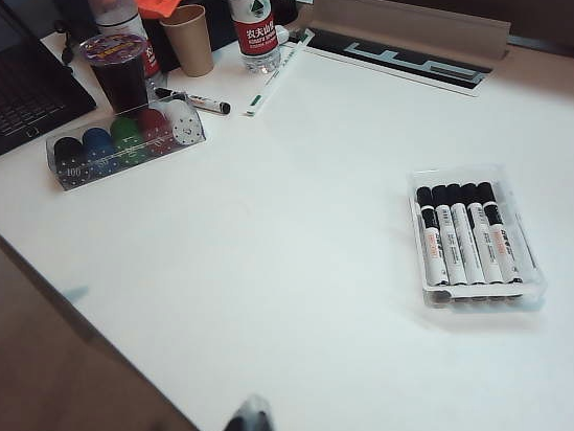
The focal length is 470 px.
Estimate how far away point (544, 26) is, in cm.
67.5
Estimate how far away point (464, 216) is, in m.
0.490
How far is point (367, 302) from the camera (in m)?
0.454
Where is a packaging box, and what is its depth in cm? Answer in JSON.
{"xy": [477, 290], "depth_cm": 41.2}
